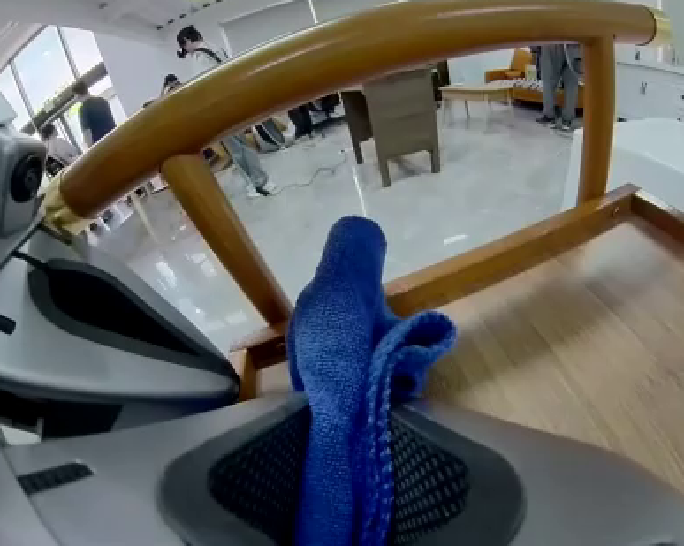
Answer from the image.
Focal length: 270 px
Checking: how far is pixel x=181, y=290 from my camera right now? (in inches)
about 64.2 in
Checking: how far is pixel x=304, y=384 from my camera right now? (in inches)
about 3.8 in
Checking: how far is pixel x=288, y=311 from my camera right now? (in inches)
about 6.0 in
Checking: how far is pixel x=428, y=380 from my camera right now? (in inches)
about 4.4 in
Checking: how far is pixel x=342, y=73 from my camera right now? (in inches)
about 3.3 in
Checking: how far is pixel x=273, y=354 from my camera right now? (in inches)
about 5.7 in
